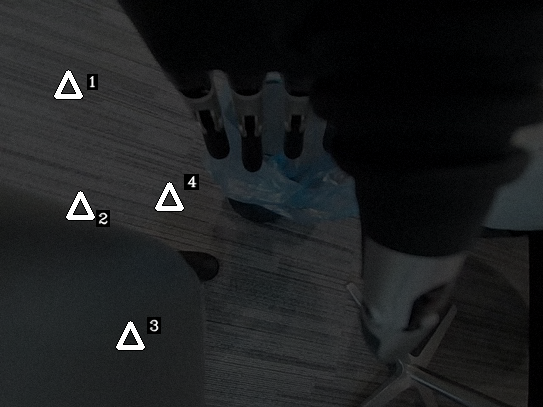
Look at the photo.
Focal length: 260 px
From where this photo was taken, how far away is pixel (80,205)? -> 513mm.
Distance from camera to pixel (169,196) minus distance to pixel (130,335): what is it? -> 463mm.
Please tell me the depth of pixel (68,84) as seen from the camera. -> 555mm.
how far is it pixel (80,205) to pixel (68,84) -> 272mm.
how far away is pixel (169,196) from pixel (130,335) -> 505mm.
